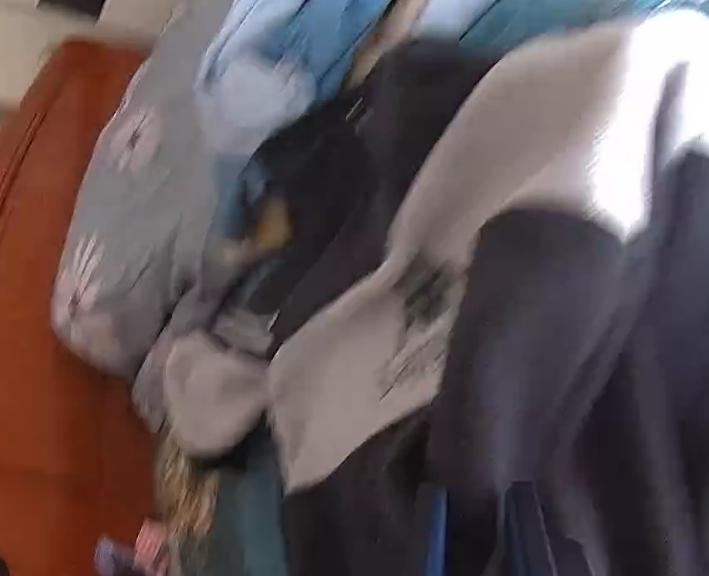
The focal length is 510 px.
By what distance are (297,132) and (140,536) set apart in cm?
84.2

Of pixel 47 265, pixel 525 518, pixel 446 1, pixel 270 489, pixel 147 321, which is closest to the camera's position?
pixel 525 518

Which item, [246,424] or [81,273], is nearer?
[246,424]

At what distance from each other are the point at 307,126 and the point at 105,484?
2.801 feet

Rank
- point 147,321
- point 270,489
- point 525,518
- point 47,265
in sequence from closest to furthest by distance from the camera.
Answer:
point 525,518, point 270,489, point 147,321, point 47,265

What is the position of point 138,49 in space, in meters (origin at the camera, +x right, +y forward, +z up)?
(-0.766, 1.506, 0.814)

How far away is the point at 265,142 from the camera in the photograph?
428 millimetres

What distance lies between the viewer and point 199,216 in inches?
25.70

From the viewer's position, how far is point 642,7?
24.9 centimetres

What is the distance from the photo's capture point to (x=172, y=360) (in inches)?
20.00

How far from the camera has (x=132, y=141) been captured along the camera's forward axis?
3.161 ft

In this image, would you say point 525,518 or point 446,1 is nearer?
point 525,518

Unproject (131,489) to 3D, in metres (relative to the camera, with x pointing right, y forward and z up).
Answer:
(-0.479, 0.930, -0.381)

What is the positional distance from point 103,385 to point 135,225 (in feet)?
1.240

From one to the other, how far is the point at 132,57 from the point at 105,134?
616mm

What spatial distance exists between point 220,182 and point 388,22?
23.8 centimetres

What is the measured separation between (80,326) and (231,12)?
63.2 centimetres

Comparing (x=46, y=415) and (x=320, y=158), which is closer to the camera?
(x=320, y=158)

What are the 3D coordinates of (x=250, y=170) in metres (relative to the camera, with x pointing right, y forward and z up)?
(-0.101, 0.472, 0.111)

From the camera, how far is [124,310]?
0.801 metres

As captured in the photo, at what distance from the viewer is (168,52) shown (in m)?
1.083

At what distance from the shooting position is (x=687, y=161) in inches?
5.62

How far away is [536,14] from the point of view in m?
0.330
